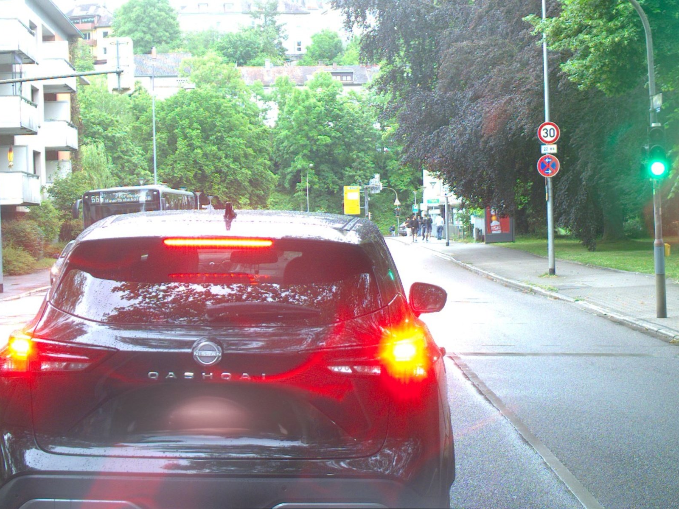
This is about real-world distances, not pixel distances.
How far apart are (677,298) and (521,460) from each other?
18.8 meters

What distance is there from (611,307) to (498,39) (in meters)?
25.0

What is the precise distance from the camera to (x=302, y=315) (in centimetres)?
526

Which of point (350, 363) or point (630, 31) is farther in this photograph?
point (630, 31)

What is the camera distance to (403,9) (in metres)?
63.2

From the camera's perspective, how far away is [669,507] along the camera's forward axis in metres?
8.17

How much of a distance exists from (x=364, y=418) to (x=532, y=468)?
14.4 ft

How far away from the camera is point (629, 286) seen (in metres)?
32.6

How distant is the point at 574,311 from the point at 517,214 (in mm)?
43927

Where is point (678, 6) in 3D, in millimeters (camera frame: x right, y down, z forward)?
(7596, -5509, 32563)

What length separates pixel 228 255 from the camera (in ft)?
18.0

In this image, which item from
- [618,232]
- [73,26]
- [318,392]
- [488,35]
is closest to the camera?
[318,392]

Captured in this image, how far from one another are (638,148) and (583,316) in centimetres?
2822

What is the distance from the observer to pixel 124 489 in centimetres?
519

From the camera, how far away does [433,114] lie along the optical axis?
192 ft

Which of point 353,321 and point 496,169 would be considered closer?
point 353,321

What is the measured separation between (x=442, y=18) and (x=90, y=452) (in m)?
59.8

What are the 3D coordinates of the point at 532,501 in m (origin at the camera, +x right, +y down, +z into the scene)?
(1.11, 1.41, 8.35)

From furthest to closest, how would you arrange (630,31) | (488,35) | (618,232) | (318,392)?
1. (618,232)
2. (488,35)
3. (630,31)
4. (318,392)

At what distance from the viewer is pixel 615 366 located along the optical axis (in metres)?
16.5

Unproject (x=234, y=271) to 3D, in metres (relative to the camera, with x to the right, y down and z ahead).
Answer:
(-0.37, 0.06, 5.14)

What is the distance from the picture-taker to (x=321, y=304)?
521 cm

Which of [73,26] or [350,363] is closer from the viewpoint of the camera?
[350,363]
